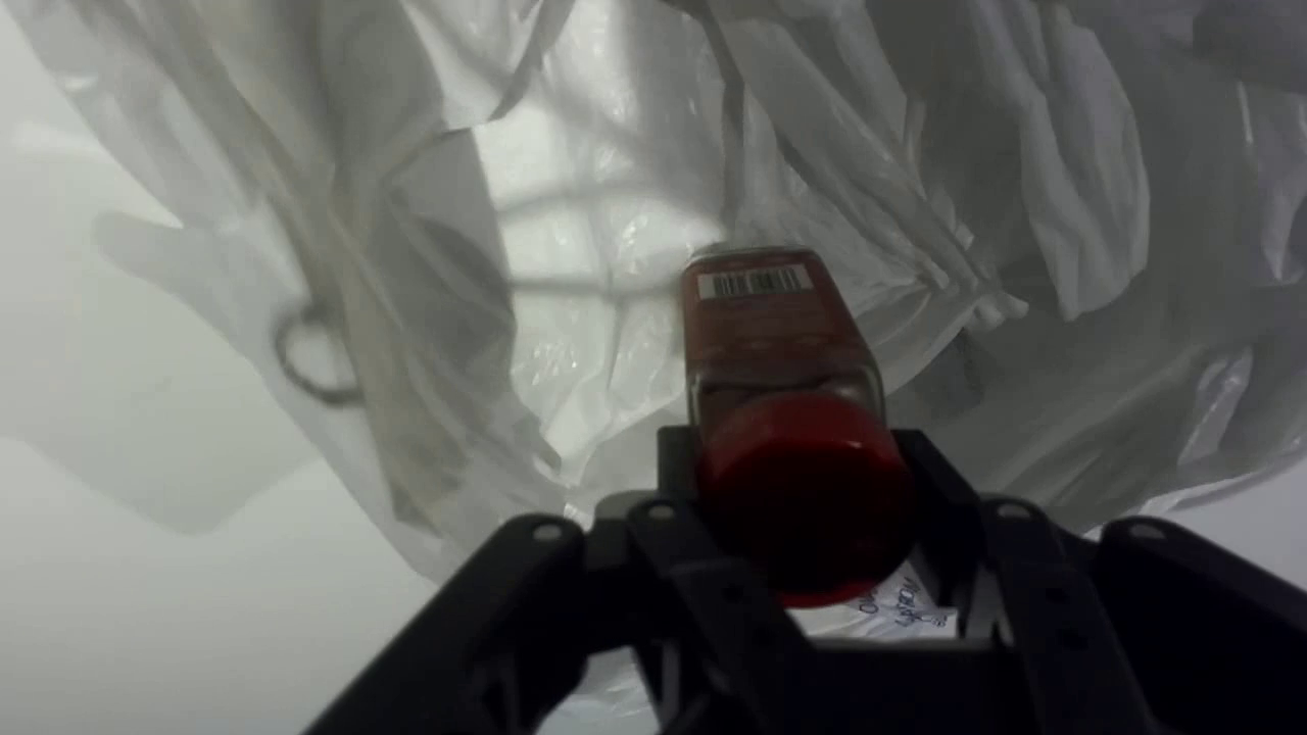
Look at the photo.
**Can you estimate how wide the red-capped bottle at (805, 478) actually is? In metres, please.**
About 0.040m

